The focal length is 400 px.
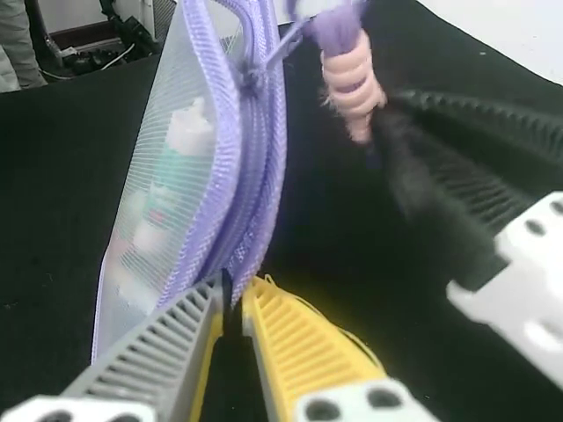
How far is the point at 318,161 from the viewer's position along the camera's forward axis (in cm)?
36.9

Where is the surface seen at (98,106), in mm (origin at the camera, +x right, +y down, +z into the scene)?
(-166, -95, 385)

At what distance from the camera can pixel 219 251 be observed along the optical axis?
0.121 m

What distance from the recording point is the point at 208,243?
119 millimetres

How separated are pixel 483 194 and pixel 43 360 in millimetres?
260

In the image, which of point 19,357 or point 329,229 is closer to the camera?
point 19,357

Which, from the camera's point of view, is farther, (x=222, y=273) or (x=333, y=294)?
(x=333, y=294)

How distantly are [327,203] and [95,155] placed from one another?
0.205 meters

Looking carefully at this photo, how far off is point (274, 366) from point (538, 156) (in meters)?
0.118

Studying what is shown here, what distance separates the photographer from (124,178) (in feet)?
1.104

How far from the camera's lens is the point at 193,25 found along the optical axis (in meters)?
0.131

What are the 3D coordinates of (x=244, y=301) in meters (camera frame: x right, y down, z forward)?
(-0.008, 0.028, 0.116)

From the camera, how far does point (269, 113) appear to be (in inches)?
4.70

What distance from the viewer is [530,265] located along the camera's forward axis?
10.3cm

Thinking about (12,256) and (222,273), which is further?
(12,256)

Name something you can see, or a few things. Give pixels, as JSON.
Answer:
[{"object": "pouch", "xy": [189, 177]}]

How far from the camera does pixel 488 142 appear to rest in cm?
14.8

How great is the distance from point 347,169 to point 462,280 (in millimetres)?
250
